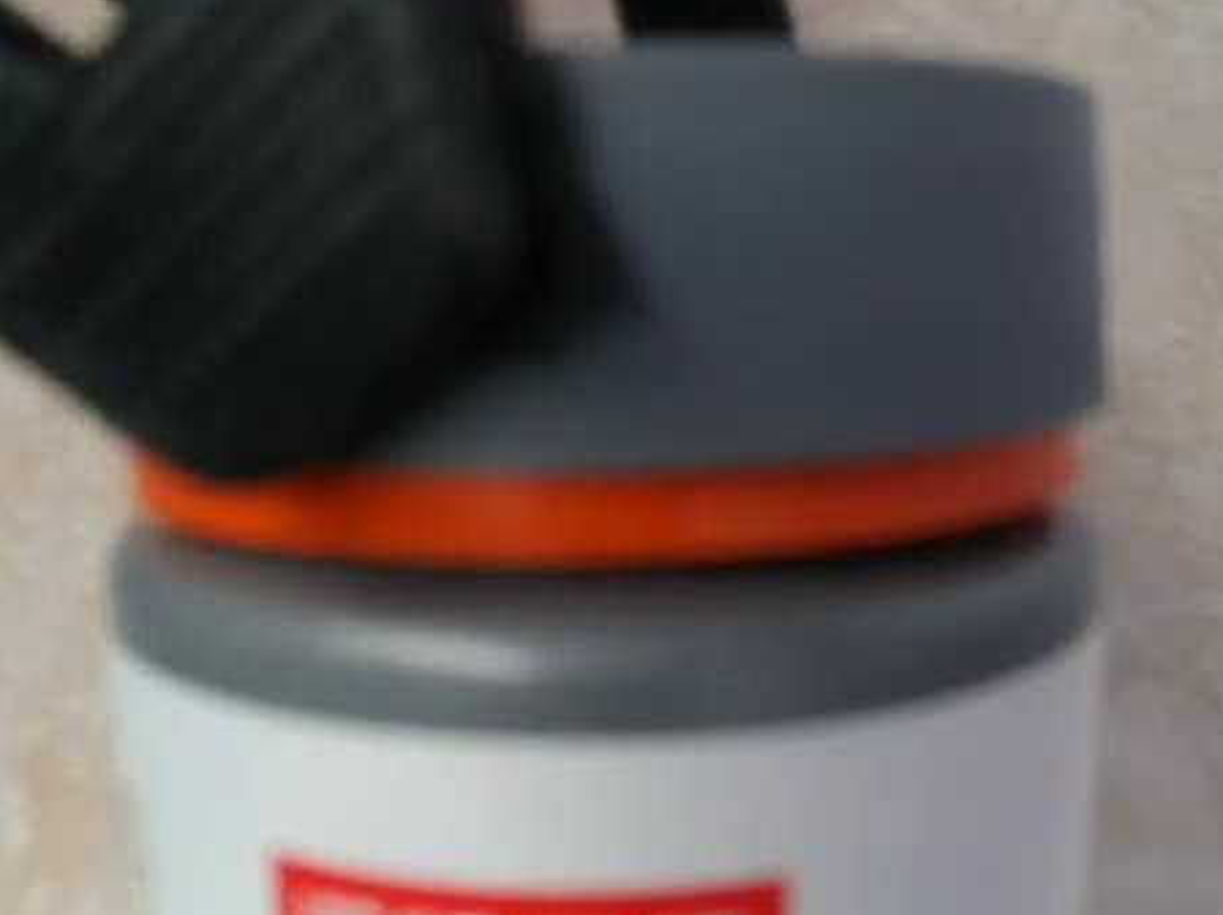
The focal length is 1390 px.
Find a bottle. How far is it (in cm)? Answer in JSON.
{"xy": [665, 690], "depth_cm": 4.7}
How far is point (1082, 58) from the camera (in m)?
0.481
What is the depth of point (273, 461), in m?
0.043
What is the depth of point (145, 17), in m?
0.041
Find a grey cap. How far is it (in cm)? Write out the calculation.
Pixel: (853, 241)
Opposite edges: (739, 50), (739, 464)
Span in the image = 464 − 50 = 414 px
Actual span ≈ 1.4 cm
Depth = focal length × actual span / span in the image = 1390 × 1.4 / 414 = 4.7 cm
